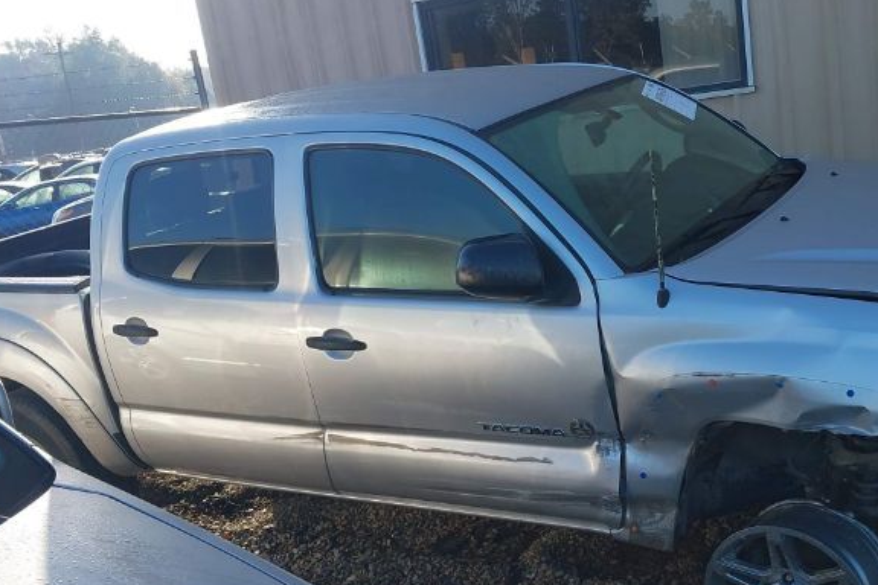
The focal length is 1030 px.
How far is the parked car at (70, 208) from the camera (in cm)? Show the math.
Edges: (52, 217), (92, 203)
Actual span ≈ 40.2 cm
Span in the image = √((92 − 52)² + (217 − 203)²) = 42 px
Depth = focal length × actual span ÷ span in the image = 1030 × 40.2 ÷ 42 = 985.9 cm
